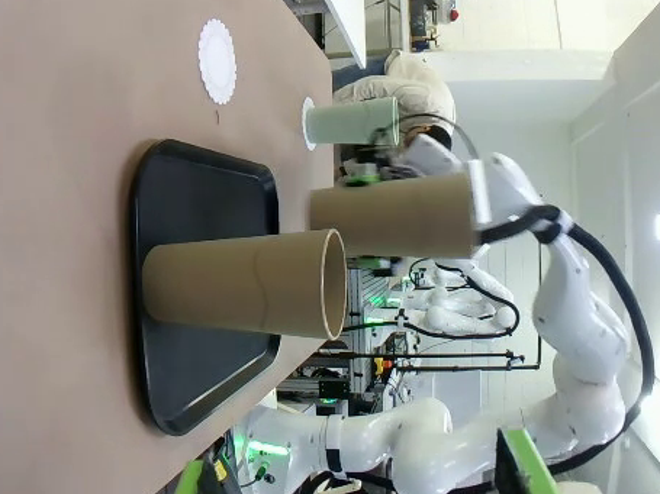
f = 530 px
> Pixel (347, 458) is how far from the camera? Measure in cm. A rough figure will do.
Looks like 91 centimetres.
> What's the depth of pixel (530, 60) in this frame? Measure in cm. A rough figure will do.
Depth: 370 centimetres.
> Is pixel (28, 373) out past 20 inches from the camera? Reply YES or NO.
NO
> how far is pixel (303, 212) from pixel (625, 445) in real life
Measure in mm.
Around 3506 millimetres, point to point.
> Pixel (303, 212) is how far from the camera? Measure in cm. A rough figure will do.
About 92 centimetres.
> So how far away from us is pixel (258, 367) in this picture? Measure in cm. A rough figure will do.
About 66 centimetres.
